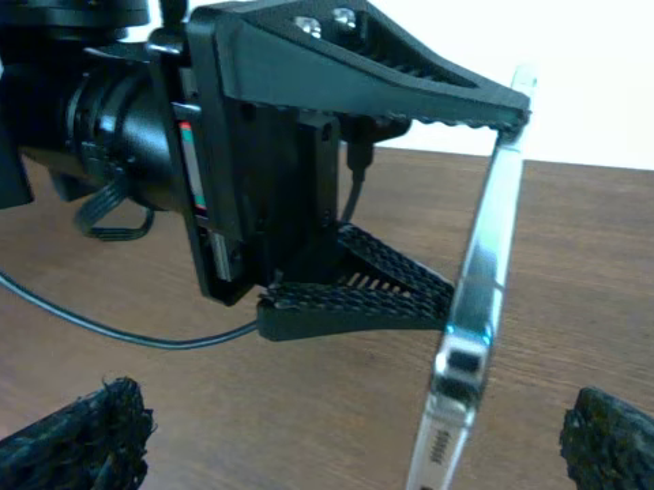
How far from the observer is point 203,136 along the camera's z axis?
13.0 cm

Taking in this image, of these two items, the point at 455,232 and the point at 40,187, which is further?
the point at 40,187

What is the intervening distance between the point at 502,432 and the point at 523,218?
201 millimetres

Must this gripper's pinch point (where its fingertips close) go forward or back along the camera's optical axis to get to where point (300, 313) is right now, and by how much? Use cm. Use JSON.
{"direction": "forward", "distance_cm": 6.8}

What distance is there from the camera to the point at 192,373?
0.405 meters

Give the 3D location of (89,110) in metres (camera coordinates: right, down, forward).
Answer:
(-0.086, -0.049, 0.166)

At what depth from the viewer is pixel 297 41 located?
0.107 m

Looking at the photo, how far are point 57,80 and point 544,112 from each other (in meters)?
0.388

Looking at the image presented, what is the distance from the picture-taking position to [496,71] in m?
0.394

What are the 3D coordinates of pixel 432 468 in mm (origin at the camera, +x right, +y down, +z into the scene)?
(17, 36, 69)

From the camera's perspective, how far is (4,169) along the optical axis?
0.529 feet

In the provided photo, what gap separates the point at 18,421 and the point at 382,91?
482 millimetres

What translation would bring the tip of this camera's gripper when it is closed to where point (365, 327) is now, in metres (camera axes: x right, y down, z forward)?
(0.007, -0.004, 0.067)

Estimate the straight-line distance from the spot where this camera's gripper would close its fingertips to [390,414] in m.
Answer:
0.254

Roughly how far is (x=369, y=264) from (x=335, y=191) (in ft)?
0.121

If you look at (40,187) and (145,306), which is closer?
(145,306)

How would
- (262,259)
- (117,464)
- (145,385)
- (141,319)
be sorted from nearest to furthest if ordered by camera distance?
(117,464)
(262,259)
(145,385)
(141,319)

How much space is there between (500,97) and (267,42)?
2.40 inches

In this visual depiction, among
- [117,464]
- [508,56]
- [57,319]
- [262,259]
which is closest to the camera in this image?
[117,464]

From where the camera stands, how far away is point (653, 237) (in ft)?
1.156

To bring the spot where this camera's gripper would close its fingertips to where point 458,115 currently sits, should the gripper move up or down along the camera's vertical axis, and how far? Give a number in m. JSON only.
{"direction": "up", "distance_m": 0.068}

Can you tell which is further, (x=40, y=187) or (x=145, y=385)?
(x=40, y=187)

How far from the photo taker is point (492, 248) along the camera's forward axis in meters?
0.071

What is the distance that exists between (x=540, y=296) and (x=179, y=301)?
34.8cm

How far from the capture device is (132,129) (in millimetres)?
158

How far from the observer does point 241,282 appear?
0.595 feet

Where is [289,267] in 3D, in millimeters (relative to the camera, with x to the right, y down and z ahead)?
(-15, 9, 183)
